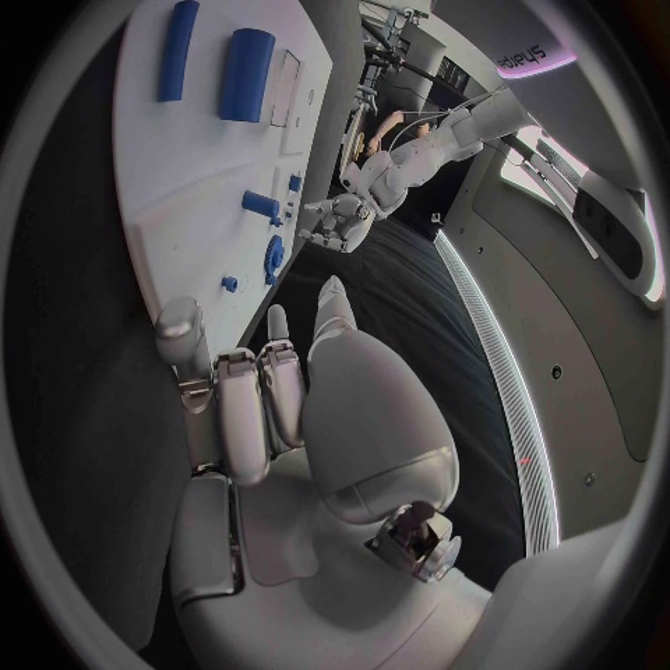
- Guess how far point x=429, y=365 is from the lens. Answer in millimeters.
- 938 mm.
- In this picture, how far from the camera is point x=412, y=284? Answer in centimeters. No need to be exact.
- 143 cm.
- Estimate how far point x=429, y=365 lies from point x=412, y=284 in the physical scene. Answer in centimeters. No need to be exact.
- 69 cm.
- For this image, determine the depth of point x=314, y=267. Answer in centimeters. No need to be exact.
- 106 cm.
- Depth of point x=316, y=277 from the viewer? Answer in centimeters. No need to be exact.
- 102 cm.
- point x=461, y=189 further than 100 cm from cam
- Yes.
